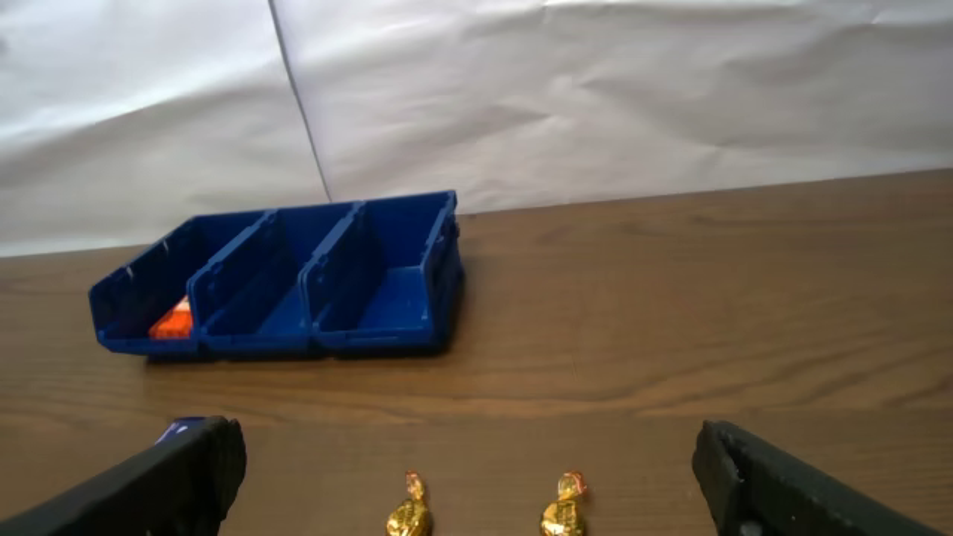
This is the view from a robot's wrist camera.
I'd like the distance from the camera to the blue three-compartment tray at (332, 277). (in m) It's roughly 0.402m from the lens.
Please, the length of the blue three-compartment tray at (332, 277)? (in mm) Estimated 318mm.
